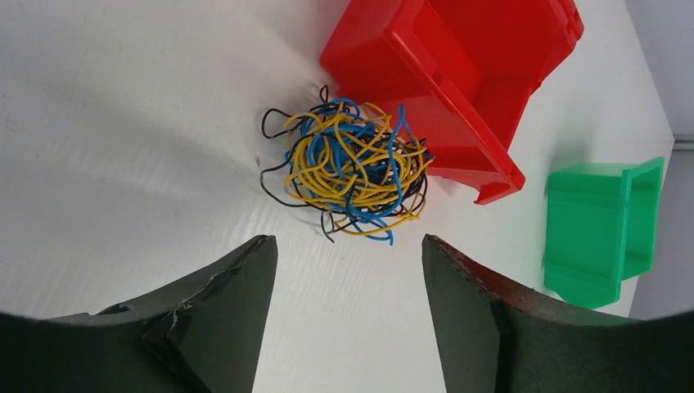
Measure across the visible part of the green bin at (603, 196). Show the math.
Physical size: about 13.5 cm
Edge pixels: (546, 228), (654, 234)
Size in pixels = sqrt((654 - 546)^2 + (234 - 228)^2) = 108 px
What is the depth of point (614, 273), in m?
0.370
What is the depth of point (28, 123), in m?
0.142
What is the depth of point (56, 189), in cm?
15.0
